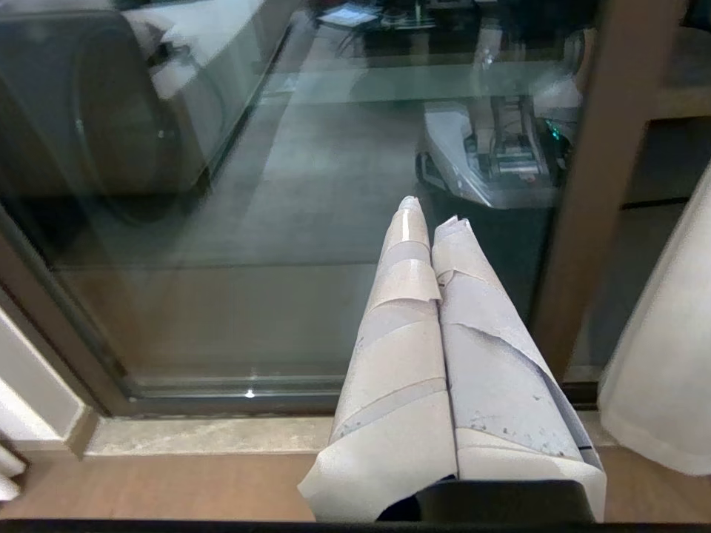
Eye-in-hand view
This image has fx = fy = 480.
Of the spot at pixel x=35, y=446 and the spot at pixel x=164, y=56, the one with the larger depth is the spot at pixel x=35, y=446.
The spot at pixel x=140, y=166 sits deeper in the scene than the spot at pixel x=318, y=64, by 12 centimeters.
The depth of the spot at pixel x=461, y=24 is 56 centimeters.
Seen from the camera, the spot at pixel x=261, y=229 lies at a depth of 80 centimeters.
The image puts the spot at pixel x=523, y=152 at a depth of 66 centimeters.
